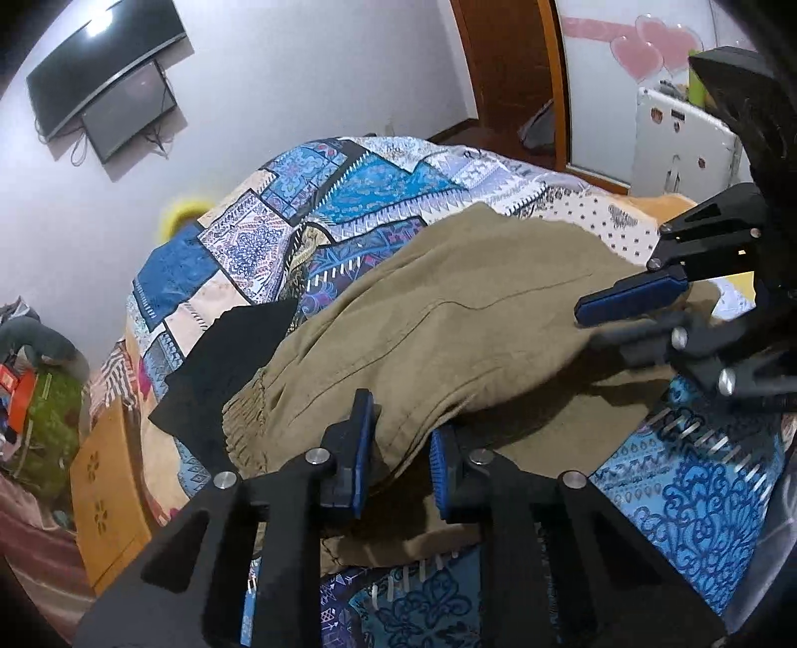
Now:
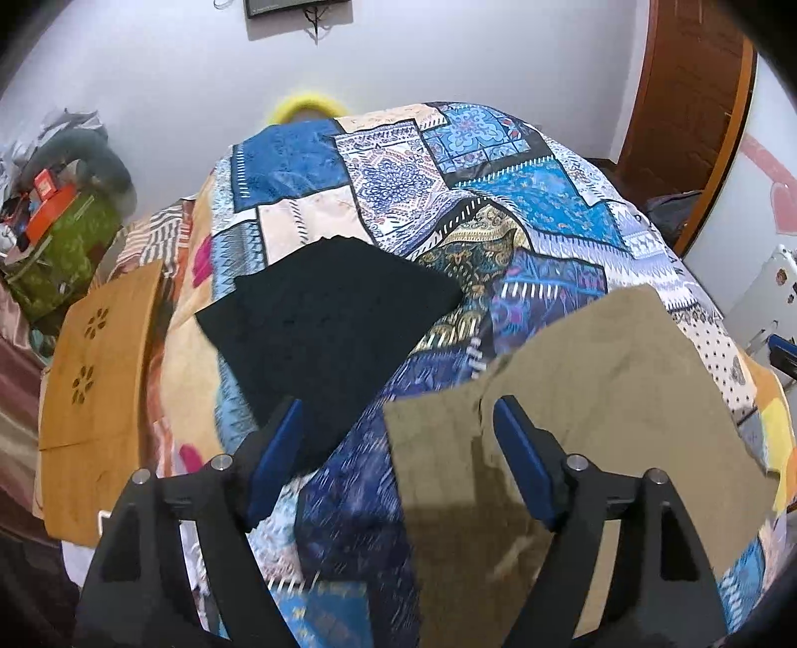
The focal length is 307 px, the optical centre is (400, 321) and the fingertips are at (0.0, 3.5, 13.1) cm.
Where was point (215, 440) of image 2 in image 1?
[183, 494]
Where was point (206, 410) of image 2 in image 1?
[175, 479]
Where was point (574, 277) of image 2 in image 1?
[381, 240]
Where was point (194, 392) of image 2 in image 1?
[166, 472]
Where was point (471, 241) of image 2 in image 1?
[301, 262]
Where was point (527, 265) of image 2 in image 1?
[325, 257]
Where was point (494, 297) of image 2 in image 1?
[303, 295]
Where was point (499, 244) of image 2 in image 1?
[315, 253]
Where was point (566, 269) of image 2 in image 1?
[369, 239]
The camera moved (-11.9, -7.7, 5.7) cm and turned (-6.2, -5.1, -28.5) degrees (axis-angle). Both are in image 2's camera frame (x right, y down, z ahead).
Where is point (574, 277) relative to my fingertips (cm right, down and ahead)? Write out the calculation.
In image 1: (381, 240)
Lens distortion: too large to triangulate
Depth ~ 28.4 cm
Right of the camera ~ 18.4 cm
Down from the camera ~ -4.6 cm
Offset = (right, down, depth) - fingertips = (18.4, -4.6, 28.4) - (0.0, 3.5, 13.1) = (18.4, -8.1, 15.3) cm
Between the fingers? no
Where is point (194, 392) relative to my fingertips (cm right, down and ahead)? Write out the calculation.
In image 1: (166, 472)
Lens distortion: too large to triangulate
Depth ~ 27.2 cm
Right of the camera ~ -22.4 cm
Down from the camera ~ 7.7 cm
Offset = (right, down, depth) - fingertips = (-22.4, 7.7, 27.2) - (0.0, 3.5, 13.1) = (-22.4, 4.2, 14.1) cm
Between the fingers? no
